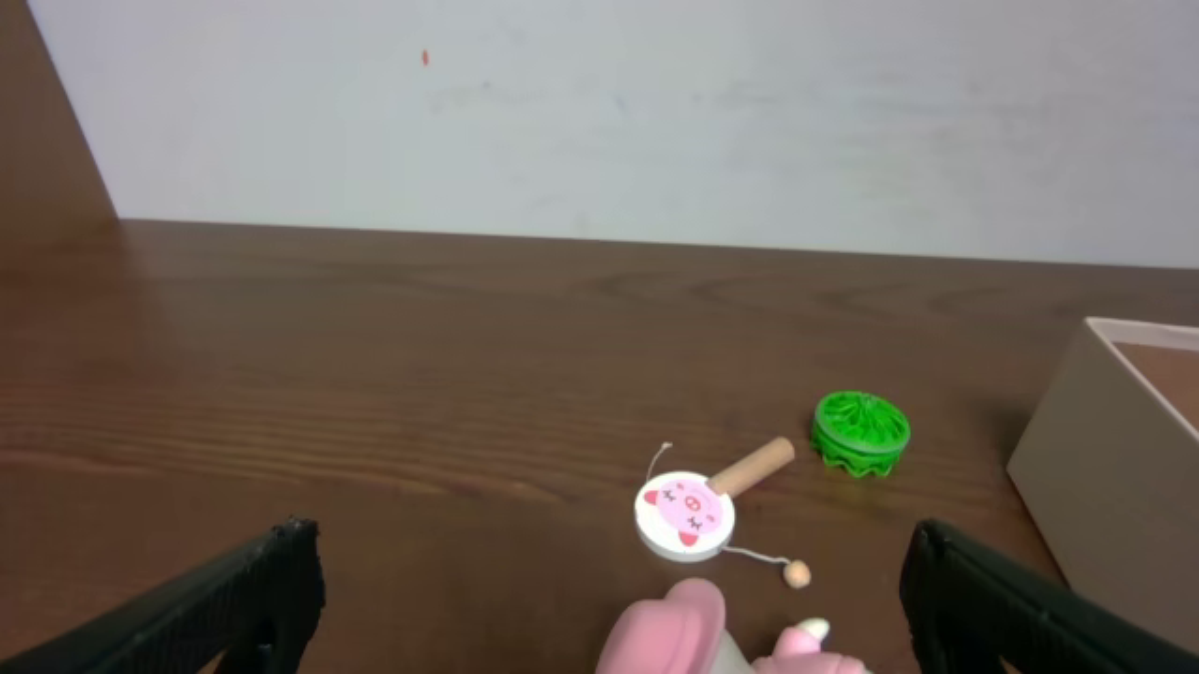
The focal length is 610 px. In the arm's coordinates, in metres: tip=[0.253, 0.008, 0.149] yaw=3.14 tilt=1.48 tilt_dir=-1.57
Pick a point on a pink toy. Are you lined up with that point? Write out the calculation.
Pink toy: at (667, 639)
Going straight down, the gripper lands: below the image
Offset right in the image ≈ 0.026 m
Offset up in the image ≈ 0.055 m
Image right, in the arm's axes = (cos(yaw), sin(yaw)) = (cos(3.14), sin(3.14)) = (-1.000, 0.002)
Image up, in the arm's axes = (-sin(yaw), cos(yaw)) = (-0.002, -1.000)
Move = offset right × image right + offset up × image up = 0.026 × (-1.000, 0.002) + 0.055 × (-0.002, -1.000) = (-0.026, -0.055) m
New position = tip + move = (0.253, 0.008) + (-0.026, -0.055) = (0.227, -0.047) m
Length of the move = √((-0.026)² + (-0.055)²) = 0.061 m
Lined up (within 0.02 m)? 0.061 ≥ 0.02, so no
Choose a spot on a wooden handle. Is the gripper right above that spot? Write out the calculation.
Wooden handle: at (772, 455)
Going straight down, the gripper lands: below the image
Offset right in the image ≈ 0.098 m
Offset up in the image ≈ 0.189 m
Image right, in the arm's axes = (cos(yaw), sin(yaw)) = (cos(3.14), sin(3.14)) = (-1.000, 0.002)
Image up, in the arm's axes = (-sin(yaw), cos(yaw)) = (-0.002, -1.000)
Move = offset right × image right + offset up × image up = 0.098 × (-1.000, 0.002) + 0.189 × (-0.002, -1.000) = (-0.098, -0.189) m
New position = tip + move = (0.253, 0.008) + (-0.098, -0.189) = (0.155, -0.181) m
Length of the move = √((-0.098)² + (-0.189)²) = 0.213 m
Lined up (within 0.02 m)? 0.213 ≥ 0.02, so no
